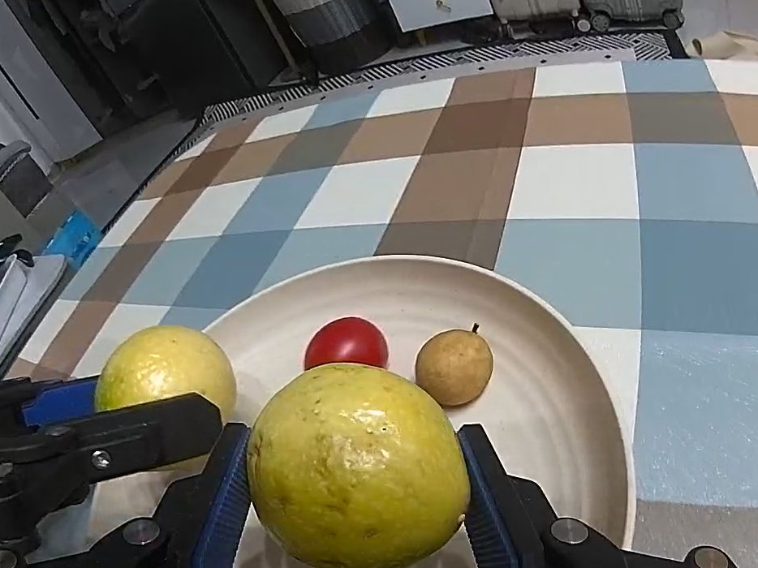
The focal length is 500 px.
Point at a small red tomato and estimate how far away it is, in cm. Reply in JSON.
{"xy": [350, 337], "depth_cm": 18.3}
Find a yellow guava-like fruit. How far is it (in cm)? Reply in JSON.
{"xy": [359, 480], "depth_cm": 9.4}
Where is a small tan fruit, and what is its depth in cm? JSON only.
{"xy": [453, 367], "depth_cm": 16.3}
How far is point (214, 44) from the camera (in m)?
1.957
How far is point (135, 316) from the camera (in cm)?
31.5
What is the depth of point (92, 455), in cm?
11.4
